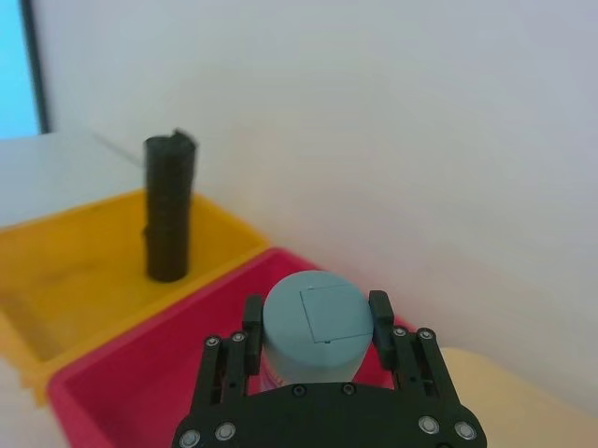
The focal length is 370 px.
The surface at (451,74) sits 31.0 cm from the camera.
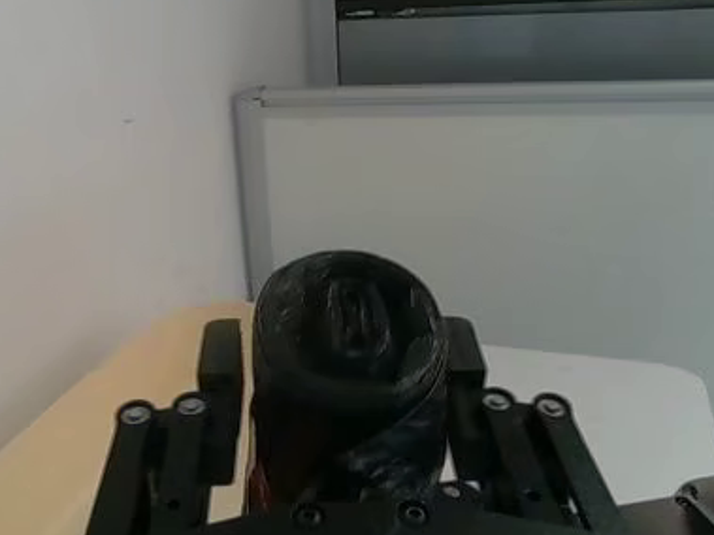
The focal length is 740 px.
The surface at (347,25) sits 119.2 cm from the camera.
